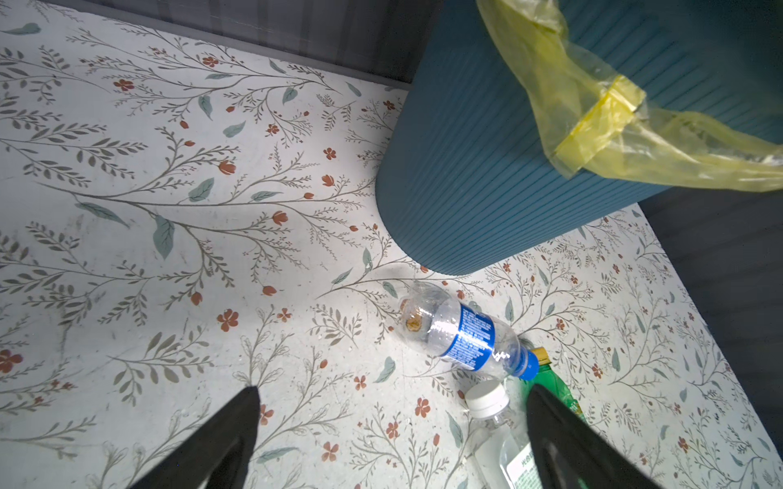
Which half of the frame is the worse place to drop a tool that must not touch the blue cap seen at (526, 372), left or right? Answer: Right.
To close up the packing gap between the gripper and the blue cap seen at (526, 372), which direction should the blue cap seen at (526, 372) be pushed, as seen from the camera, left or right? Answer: Left.
